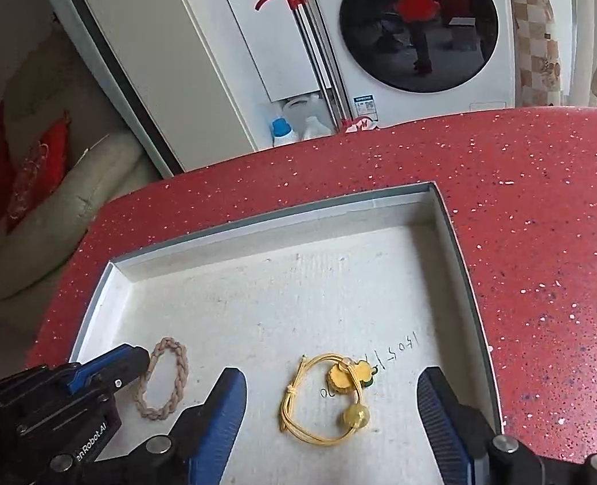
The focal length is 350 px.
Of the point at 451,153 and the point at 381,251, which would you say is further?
the point at 451,153

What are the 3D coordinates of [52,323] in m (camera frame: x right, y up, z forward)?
(-0.307, -0.087, 0.350)

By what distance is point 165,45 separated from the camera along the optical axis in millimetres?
779

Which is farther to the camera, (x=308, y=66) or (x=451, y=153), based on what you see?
(x=308, y=66)

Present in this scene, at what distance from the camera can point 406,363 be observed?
0.179 m

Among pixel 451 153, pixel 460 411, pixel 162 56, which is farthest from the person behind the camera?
pixel 162 56

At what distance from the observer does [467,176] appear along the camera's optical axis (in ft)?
0.883

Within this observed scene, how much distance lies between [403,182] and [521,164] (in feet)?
0.361

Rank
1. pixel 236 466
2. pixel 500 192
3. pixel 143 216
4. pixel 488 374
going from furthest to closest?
1. pixel 143 216
2. pixel 500 192
3. pixel 236 466
4. pixel 488 374

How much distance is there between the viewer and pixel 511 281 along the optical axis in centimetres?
19.3

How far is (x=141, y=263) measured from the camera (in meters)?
0.303

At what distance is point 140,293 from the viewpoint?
12.16 inches

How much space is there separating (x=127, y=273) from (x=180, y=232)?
0.071 m

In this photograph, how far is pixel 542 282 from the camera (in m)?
0.184

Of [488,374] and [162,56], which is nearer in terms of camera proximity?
[488,374]

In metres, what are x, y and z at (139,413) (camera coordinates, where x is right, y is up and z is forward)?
(-0.119, -0.119, 0.216)

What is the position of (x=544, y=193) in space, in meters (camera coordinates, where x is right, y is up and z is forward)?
(0.193, 0.045, 0.230)

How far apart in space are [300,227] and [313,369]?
0.108 metres

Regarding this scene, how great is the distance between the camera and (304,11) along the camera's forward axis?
0.776m

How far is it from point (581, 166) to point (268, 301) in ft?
0.960

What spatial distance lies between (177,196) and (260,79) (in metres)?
0.910

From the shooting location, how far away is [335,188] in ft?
1.019

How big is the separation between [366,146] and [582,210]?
21.4 centimetres
